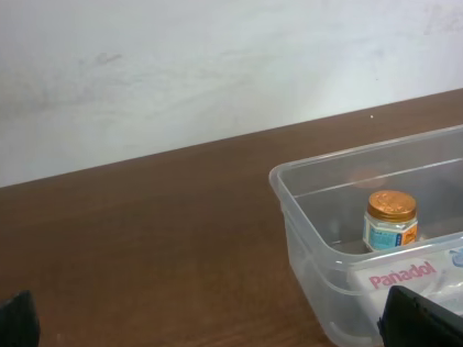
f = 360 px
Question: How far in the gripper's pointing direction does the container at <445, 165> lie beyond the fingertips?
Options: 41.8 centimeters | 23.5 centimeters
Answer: 23.5 centimeters

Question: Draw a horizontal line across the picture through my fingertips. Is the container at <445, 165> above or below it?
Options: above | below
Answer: above

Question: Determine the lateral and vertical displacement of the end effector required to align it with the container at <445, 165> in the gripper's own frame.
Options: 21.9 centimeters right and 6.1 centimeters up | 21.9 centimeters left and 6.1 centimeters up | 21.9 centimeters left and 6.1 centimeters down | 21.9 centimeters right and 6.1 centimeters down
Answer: 21.9 centimeters right and 6.1 centimeters down

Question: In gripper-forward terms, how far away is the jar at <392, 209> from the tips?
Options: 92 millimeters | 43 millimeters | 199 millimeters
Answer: 199 millimeters

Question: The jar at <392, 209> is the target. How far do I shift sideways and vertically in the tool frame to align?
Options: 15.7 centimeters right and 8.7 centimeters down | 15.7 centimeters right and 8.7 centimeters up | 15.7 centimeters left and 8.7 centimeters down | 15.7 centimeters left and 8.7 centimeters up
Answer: 15.7 centimeters right and 8.7 centimeters down

